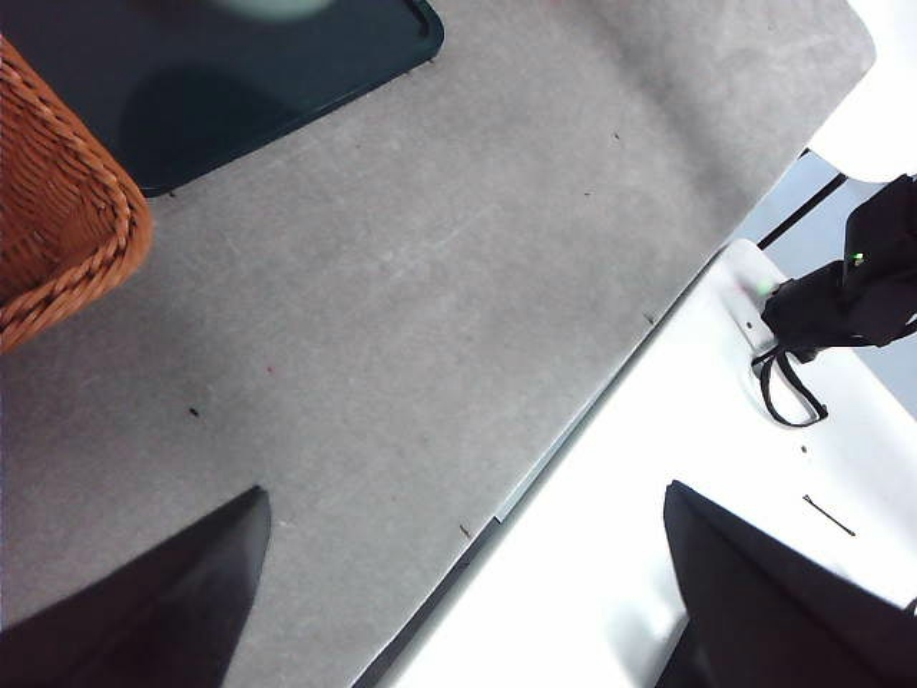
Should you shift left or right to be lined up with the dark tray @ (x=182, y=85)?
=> Left, I think.
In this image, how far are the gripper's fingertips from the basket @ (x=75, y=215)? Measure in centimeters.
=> 26.4 cm.
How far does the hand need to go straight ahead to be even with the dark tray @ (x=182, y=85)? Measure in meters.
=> I'd say 0.301 m.
